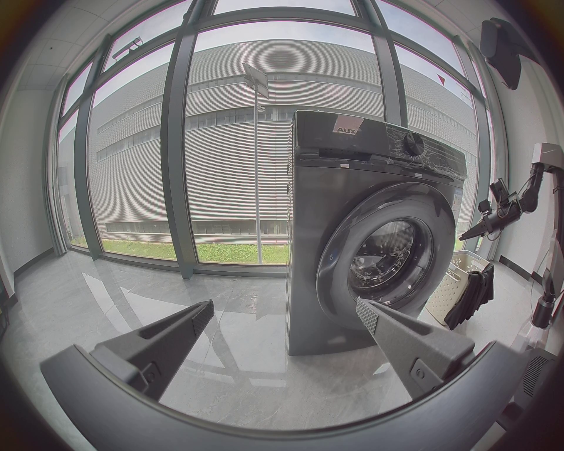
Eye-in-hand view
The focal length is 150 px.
> Is the spot at pixel (370, 141) or the spot at pixel (389, 279) the nearer one? Answer in a sentence.
Between the spot at pixel (370, 141) and the spot at pixel (389, 279), the lens is nearest to the spot at pixel (370, 141).
> The spot at pixel (265, 232) — depth? Answer in a sentence.
Judging by eye, the spot at pixel (265, 232) is 105.8 cm from the camera.
> the depth at the spot at pixel (187, 142)? Answer in a sentence.
The distance between the lens and the spot at pixel (187, 142) is 86.9 cm.
> At what distance from the camera does the spot at pixel (294, 128) appear? Answer in a sentence.
The camera is separated from the spot at pixel (294, 128) by 28.2 cm.
> what depth is the spot at pixel (420, 188) at
Answer in a sentence.
Judging by eye, the spot at pixel (420, 188) is 29.7 cm from the camera.
> How far away does the spot at pixel (150, 231) sit from the point where this was shot? Answer in a sentence.
The spot at pixel (150, 231) lies at roughly 105.1 cm from the camera.
> Using depth, how far is the spot at pixel (294, 128) from the spot at pixel (420, 188)? Answer in a sentence.
The distance from the spot at pixel (294, 128) to the spot at pixel (420, 188) is 34.3 cm.
